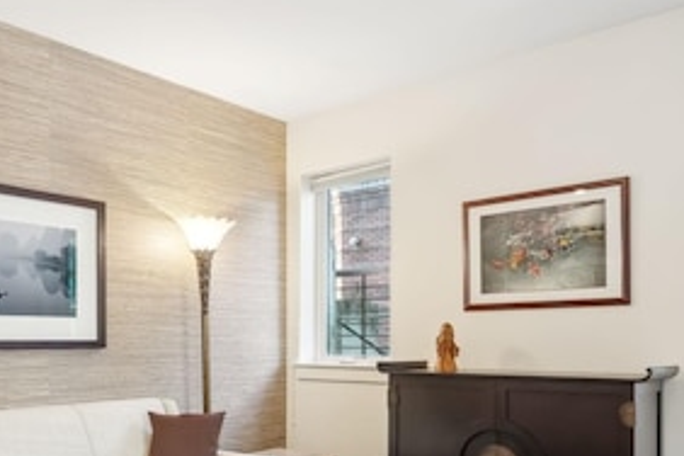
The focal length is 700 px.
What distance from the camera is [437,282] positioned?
13.3 feet

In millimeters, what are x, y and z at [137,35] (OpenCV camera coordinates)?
(-1011, -916, 3503)

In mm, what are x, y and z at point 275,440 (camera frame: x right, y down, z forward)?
(-450, 1416, 4477)

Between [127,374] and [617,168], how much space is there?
106 inches

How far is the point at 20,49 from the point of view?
339 cm

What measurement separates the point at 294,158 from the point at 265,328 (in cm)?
117

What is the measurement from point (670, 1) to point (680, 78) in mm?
336

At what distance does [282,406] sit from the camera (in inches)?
179

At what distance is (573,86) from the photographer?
12.3ft

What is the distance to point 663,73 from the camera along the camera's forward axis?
3.49 m

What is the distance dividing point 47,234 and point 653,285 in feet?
9.51

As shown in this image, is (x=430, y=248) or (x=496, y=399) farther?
(x=430, y=248)

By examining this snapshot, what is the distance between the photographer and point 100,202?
3628 mm

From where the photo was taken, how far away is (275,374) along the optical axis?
4.50 m

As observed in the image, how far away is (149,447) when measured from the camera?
335cm

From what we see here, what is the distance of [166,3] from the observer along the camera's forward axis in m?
3.21

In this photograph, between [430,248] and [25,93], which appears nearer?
[25,93]

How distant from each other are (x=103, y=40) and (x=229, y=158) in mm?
1120

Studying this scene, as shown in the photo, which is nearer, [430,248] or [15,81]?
[15,81]

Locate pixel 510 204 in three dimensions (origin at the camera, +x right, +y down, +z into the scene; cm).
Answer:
(87, -10, 385)

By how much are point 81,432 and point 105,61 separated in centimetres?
194
